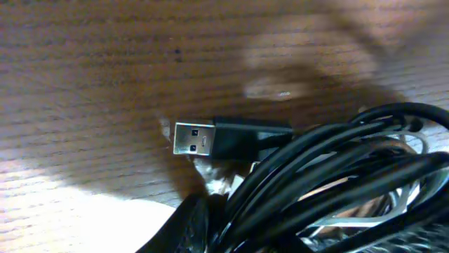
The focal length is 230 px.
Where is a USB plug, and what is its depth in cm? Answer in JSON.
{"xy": [225, 138], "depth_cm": 7.8}
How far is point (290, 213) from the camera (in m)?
0.069
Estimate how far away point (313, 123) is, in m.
0.092
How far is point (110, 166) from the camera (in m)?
0.076
